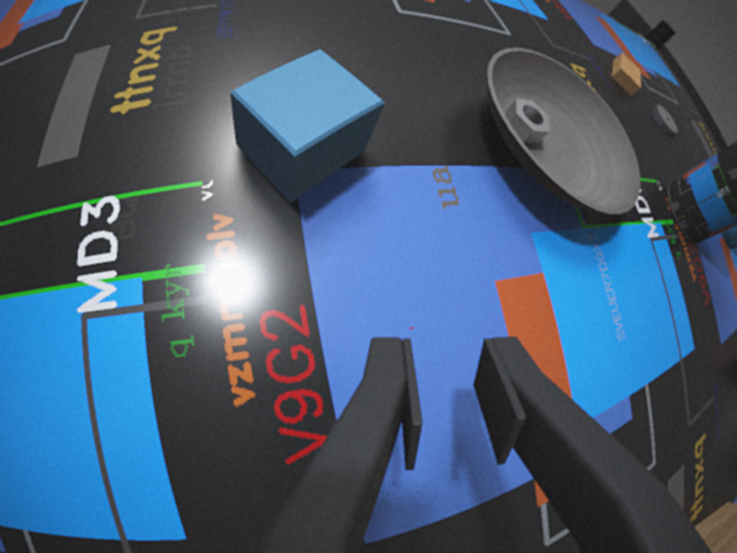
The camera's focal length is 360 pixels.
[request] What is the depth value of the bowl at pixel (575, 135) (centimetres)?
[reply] 22.2 centimetres
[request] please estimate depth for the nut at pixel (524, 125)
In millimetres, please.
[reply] 188 millimetres
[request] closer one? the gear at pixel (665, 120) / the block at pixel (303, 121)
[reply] The block
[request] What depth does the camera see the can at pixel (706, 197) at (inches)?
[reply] 8.0 inches
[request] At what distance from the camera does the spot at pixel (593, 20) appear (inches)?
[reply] 13.8 inches
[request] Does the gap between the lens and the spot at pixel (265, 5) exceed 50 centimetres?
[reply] No
